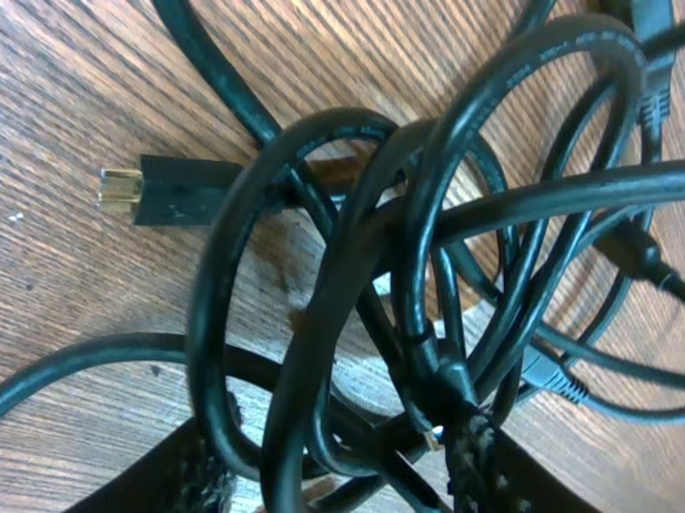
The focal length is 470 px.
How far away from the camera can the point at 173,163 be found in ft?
0.302

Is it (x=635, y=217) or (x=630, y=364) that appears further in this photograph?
(x=630, y=364)

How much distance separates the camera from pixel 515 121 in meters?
0.128

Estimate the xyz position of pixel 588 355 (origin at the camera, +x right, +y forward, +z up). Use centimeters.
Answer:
(9.3, 17.3, -3.8)

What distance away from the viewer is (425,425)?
3.76 inches

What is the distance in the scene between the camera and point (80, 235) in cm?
9.2

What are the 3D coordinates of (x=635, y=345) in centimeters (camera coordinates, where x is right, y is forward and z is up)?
(14.3, 22.1, -4.3)

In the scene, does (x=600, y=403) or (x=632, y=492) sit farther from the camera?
(x=632, y=492)

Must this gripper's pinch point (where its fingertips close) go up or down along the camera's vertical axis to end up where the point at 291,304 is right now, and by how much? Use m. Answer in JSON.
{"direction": "up", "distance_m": 0.021}

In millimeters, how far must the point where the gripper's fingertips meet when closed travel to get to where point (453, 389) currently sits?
23

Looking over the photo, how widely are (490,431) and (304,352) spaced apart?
3.4 centimetres

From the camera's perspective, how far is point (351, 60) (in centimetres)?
10.1

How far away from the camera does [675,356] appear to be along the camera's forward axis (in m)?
0.249

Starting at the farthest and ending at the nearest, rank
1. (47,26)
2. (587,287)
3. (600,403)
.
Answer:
(600,403), (587,287), (47,26)

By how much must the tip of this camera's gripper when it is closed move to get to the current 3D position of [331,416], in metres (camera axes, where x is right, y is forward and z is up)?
(-0.003, 0.005, -0.001)

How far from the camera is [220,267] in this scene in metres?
0.076

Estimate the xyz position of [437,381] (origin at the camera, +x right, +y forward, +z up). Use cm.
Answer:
(1.8, 8.9, -2.4)

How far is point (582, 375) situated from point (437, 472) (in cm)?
8.3

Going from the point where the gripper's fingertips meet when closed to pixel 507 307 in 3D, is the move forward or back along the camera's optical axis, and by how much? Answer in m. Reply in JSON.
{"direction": "forward", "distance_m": 0.029}

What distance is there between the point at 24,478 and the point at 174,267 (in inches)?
2.49

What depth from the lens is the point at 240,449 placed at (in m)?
0.085

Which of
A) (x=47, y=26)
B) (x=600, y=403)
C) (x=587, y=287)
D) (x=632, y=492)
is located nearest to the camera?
(x=47, y=26)

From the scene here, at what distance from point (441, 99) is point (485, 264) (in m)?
0.055

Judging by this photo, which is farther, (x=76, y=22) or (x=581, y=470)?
(x=581, y=470)

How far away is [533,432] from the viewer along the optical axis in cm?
21.3

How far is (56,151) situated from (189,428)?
55 millimetres
